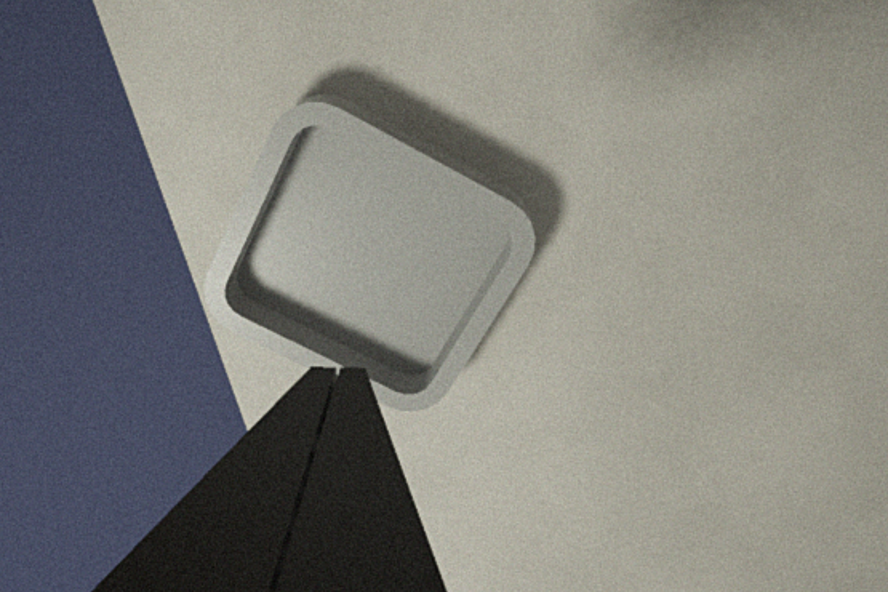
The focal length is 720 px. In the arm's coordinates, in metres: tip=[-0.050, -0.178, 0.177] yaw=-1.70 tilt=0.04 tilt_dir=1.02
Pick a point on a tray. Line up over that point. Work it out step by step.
Tray: pixel (368, 252)
Going straight down, the gripper lands at: (393, 225)
Offset right in the image ≈ -0.009 m
Offset up in the image ≈ -0.010 m
Image right, in the arm's axes = (cos(yaw), sin(yaw)) = (cos(-1.70), sin(-1.70)) = (-0.129, -0.992)
Image up, in the arm's axes = (-sin(yaw), cos(yaw)) = (0.992, -0.129)
Move = offset right × image right + offset up × image up = -0.009 × (-0.129, -0.992) + (-0.010) × (0.992, -0.129) = (-0.009, 0.010) m
New position = tip + move = (-0.050, -0.178) + (-0.009, 0.010) = (-0.059, -0.168) m
Distance to move = √((-0.009)² + 0.010²) = 0.013 m
Lined up to begin with (within 0.02 m)? 0.013 < 0.02, so yes
